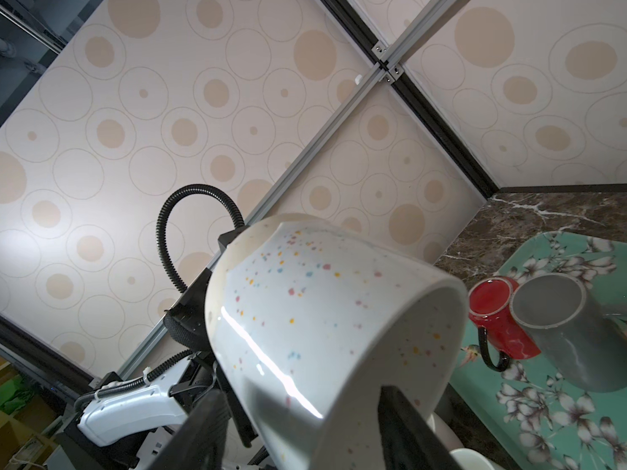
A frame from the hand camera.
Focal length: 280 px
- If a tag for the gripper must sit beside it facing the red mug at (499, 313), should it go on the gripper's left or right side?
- Right
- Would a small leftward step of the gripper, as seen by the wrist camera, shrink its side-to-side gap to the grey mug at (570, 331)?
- No
